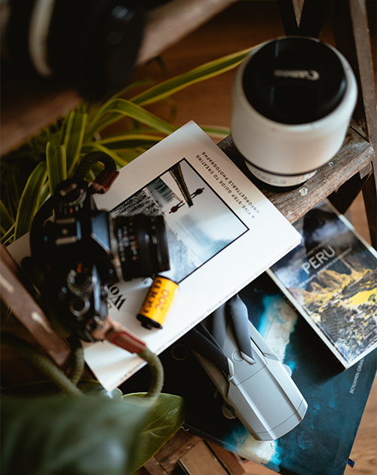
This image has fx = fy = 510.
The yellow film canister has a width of 23 mm.
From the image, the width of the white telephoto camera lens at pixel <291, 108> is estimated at 93 mm.
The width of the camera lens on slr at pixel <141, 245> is 52 mm.
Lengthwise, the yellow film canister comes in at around 46 mm.
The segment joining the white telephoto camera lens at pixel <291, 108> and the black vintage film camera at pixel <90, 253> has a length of 194 mm.
